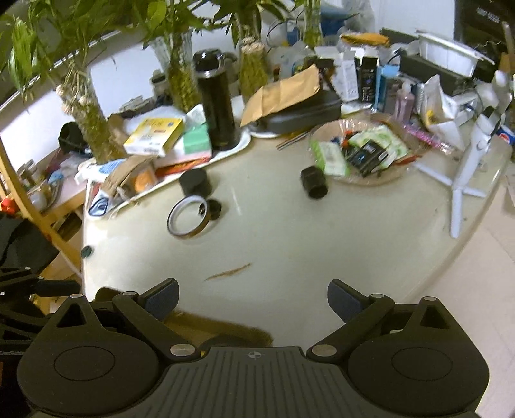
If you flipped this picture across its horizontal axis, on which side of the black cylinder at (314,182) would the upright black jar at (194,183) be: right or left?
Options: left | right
left
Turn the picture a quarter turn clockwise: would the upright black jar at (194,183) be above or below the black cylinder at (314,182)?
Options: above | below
above
